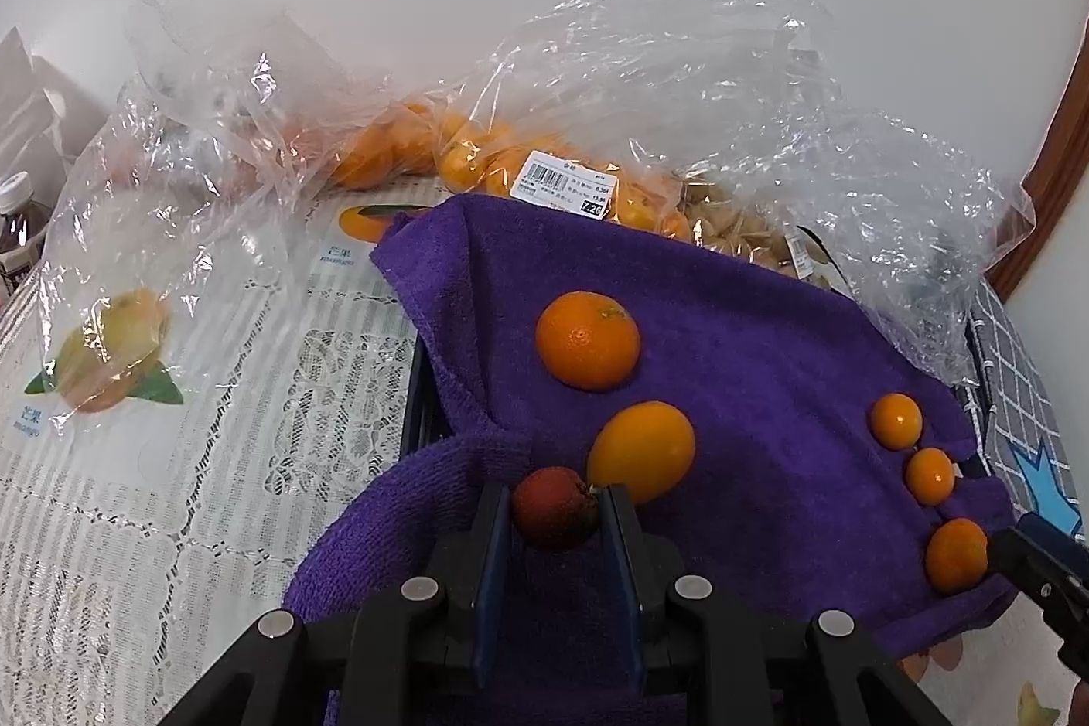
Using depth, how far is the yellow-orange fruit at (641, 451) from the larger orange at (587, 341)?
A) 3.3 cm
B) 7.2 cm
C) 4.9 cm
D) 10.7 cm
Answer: C) 4.9 cm
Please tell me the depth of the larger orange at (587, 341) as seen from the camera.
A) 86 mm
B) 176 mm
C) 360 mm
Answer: B) 176 mm
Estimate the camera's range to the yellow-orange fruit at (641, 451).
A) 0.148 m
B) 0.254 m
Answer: A) 0.148 m
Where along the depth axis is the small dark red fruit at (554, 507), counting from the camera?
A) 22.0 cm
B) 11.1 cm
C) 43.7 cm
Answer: B) 11.1 cm
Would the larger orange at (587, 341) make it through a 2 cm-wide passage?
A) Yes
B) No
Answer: B) No
